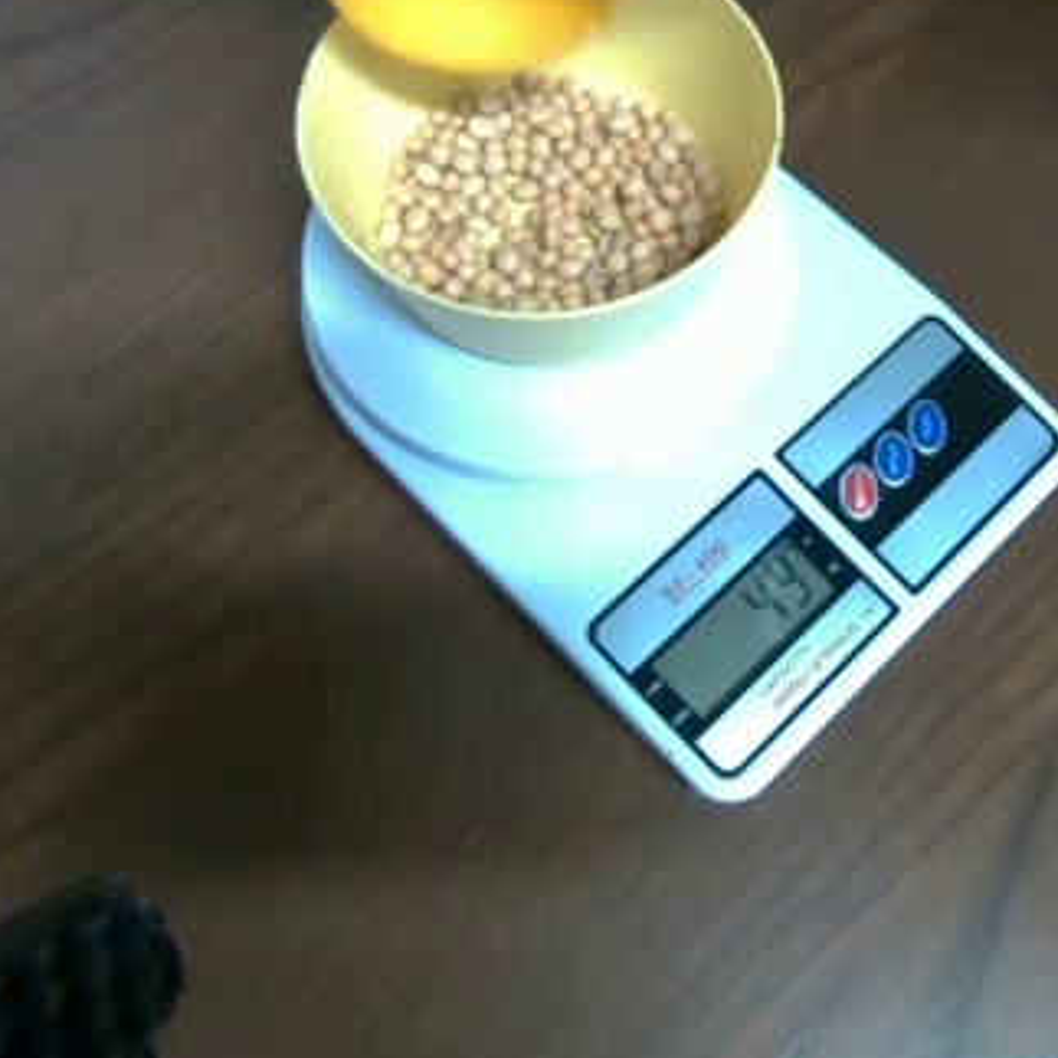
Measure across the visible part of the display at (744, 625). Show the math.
Physical size ≈ 5.1 cm
Endpoints: (677, 693), (809, 561)
Size in the image = √((809 − 677)² + (693 − 561)²) = 187 px
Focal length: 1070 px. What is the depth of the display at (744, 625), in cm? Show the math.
Distance from the camera = focal length × physical size ÷ size in the image = 1070 × 5.1 ÷ 187 = 29.2 cm
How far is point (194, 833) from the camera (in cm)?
28.1
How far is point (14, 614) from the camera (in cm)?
30.0
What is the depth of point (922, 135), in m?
0.36
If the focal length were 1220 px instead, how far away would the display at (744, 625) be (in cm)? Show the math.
Distance from the camera = focal length × physical size ÷ size in the image = 1220 × 5.1 ÷ 187 = 33.3 cm
